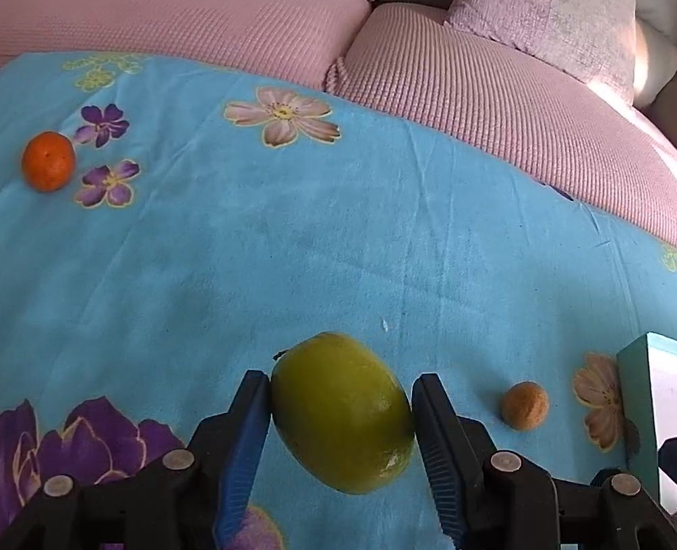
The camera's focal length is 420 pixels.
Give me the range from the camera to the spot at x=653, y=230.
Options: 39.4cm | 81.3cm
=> 39.4cm
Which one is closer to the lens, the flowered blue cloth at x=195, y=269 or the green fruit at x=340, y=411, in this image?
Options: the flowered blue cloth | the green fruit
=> the green fruit
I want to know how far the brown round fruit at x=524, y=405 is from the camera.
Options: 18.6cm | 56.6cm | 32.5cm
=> 18.6cm
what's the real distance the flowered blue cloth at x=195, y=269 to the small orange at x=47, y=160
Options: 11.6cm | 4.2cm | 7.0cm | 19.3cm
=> 11.6cm
